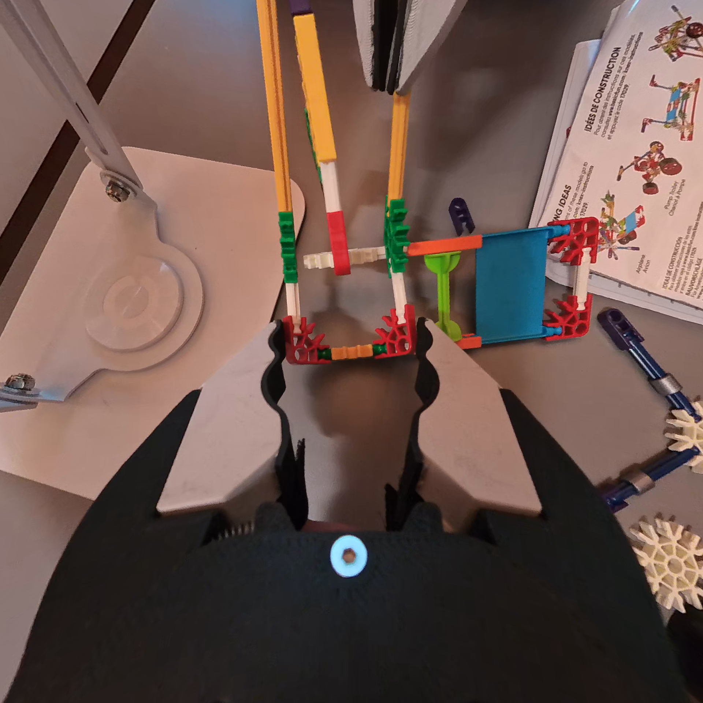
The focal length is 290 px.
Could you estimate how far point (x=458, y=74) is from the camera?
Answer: 21.5 centimetres.
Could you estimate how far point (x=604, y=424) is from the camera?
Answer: 16.1 centimetres.
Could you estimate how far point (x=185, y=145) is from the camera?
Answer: 21.7 centimetres.
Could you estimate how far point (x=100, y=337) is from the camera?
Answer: 17.7 centimetres.
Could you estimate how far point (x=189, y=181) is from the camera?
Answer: 20.7 centimetres.
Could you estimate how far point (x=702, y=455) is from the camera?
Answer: 14.9 centimetres.
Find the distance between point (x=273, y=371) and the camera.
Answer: 10.0 centimetres.
